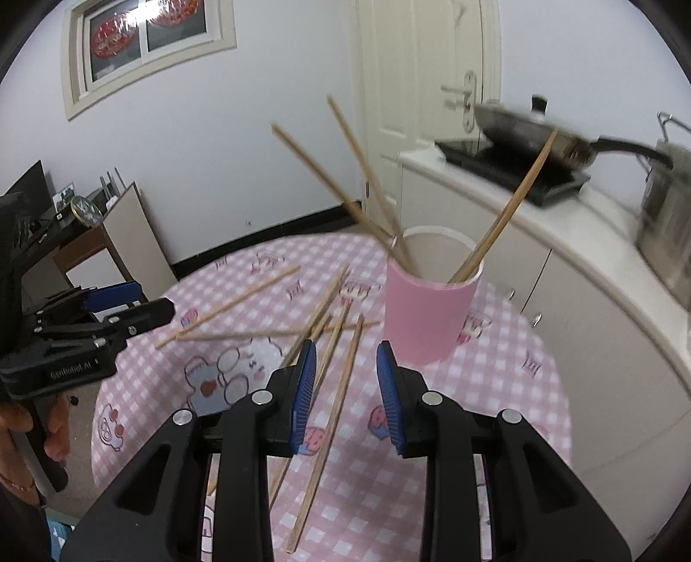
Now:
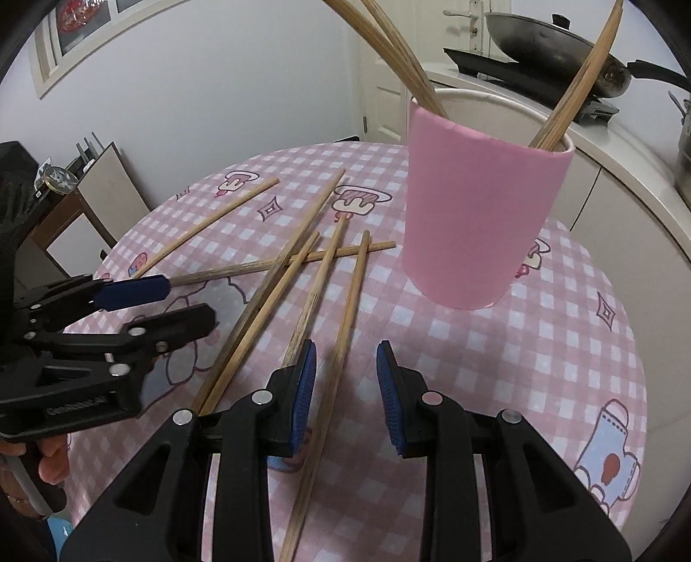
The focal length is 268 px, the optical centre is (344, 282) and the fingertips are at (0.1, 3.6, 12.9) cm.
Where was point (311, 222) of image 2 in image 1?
[325, 304]
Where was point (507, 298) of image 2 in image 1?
[450, 357]
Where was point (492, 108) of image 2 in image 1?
[442, 239]
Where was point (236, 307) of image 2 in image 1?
[276, 358]
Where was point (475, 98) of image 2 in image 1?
[431, 234]
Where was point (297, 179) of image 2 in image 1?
[314, 267]
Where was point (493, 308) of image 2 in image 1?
[439, 364]
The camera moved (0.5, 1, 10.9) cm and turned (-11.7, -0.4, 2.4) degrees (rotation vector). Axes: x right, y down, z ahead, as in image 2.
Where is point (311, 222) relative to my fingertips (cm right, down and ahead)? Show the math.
Same point in image 1: (325, 304)
Lens distortion: small
Without the rotation = (325, 304) rotated by (11.7, 0.4, -2.4) degrees = (327, 250)
Disparity in y = 250 − 222 = 28 px
Pixels from centre = 250 − 282 = -32 px
Depth = (focal length × move down − pixels from centre × move ahead) / disparity = (268 × 1 − (-32) × 10.9) / 28 = (268 − (-348.8)) / 28 = 616.8 / 28 = 22.0 cm
Right of the camera = (x − centre x) × depth / focal length = (311 − 344) × 22.0 / 268 = -2.7 cm
Down from the camera = (y − centre y) × depth / focal length = (222 − 282) × 22.0 / 268 = -4.9 cm
From the fingertips = (right, down, depth) − fingertips = (-2.7, -4.9, 22.0) − (0.1, 3.6, 12.9) = (-2.8, -8.5, 9.1) cm
Is that point where the fingertips would close? no
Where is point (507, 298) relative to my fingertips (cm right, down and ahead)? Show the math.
Same point in image 1: (450, 357)
Lens distortion: too large to triangulate
Depth ≈ 15.5 cm
Right of the camera ≈ 10.9 cm
Down from the camera ≈ 1.1 cm
From the fingertips = (right, down, depth) − fingertips = (10.9, 1.1, 15.5) − (0.1, 3.6, 12.9) = (10.8, -2.5, 2.6) cm
Is that point where the fingertips would close? no
